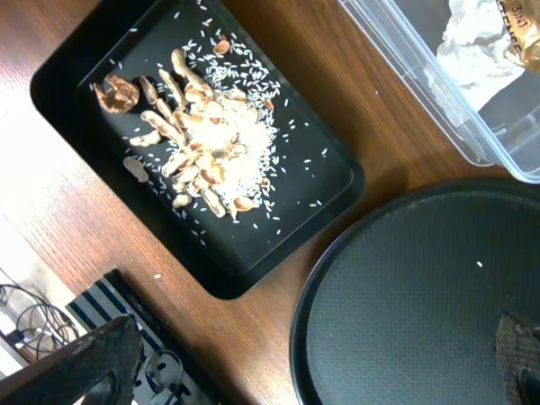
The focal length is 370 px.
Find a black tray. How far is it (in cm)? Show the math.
Location: (242, 252)
Edges: (123, 198), (271, 62)
Span in pixels = sqrt((271 - 123)^2 + (198 - 62)^2) = 201 px
Physical span ≈ 19.4 cm
Distance from the camera = focal length * physical span / span in pixels = 370 * 19.4 / 201 = 35.7 cm
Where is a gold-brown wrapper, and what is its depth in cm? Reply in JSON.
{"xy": [539, 17], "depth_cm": 28.3}
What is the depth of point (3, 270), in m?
1.380
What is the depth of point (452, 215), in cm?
35.6
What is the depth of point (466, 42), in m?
0.306
